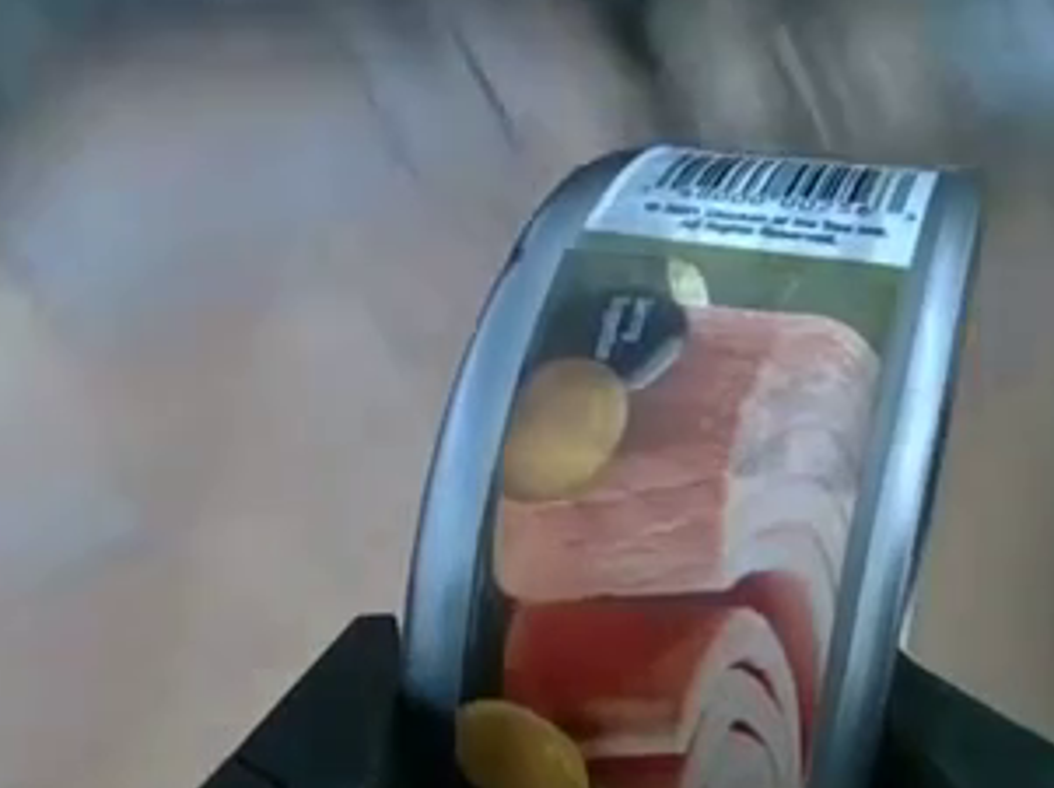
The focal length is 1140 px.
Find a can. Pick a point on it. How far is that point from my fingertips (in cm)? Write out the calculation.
Where the fingertips would meet: pixel (647, 669), depth ≈ 11.0 cm
Can: pixel (691, 429), depth ≈ 8.2 cm
Forward = object depth - fingertip depth = 8.2 - 11.0 = -2.8 cm
Right of the fingertips ≈ 0.1 cm
Down from the fingertips ≈ -2.2 cm
Total distance = sqrt(forward^2 + right^2 + down^2) = sqrt((-2.8)^2 + 0.1^2 + (-2.2)^2) = 3.6 cm
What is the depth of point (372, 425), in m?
0.349
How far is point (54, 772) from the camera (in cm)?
27.6
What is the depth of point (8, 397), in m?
0.378
